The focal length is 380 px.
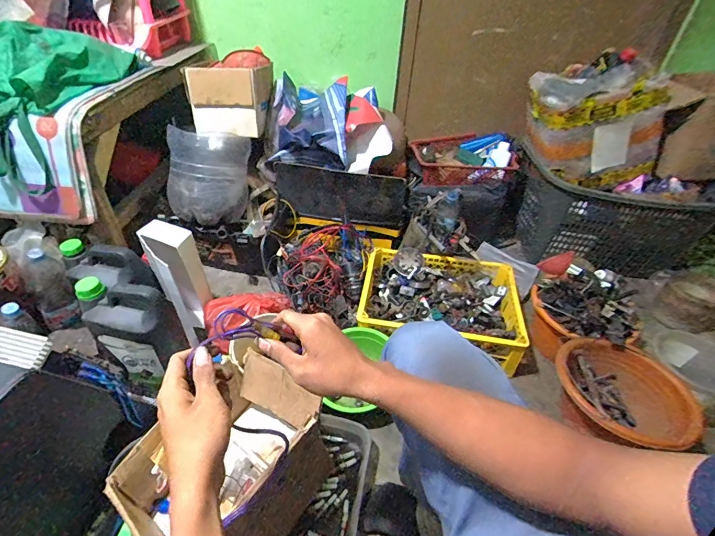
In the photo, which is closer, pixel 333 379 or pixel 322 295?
pixel 333 379

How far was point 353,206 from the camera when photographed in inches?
50.69

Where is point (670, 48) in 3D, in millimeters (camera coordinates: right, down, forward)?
(1038, -733, 1321)

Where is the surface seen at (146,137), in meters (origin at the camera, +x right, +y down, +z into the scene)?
(-0.619, -0.382, 1.071)

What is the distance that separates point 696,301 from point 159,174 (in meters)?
1.62

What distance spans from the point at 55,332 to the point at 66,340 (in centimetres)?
3.4

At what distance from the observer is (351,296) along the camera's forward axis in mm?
1133

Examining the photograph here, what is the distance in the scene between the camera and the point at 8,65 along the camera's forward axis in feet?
2.58

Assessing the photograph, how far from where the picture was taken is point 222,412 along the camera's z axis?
0.35m

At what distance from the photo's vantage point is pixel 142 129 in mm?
1052

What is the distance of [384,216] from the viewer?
129.7 cm

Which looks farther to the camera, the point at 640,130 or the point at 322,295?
the point at 640,130

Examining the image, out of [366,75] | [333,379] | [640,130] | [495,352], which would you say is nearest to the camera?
[333,379]

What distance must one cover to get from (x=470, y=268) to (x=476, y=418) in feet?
2.75

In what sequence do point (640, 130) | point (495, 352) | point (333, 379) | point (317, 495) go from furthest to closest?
point (640, 130), point (495, 352), point (317, 495), point (333, 379)

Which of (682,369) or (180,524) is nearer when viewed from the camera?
(180,524)

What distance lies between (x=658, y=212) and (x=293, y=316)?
49.73 inches

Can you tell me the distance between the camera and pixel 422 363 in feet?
1.70

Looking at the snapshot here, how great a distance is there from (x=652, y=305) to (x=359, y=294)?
34.07 inches

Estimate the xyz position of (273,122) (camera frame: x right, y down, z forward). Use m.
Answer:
(-0.264, -0.455, 1.170)

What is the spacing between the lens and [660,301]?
1168mm

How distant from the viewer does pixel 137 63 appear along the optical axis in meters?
0.99

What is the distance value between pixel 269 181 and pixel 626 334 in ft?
3.59
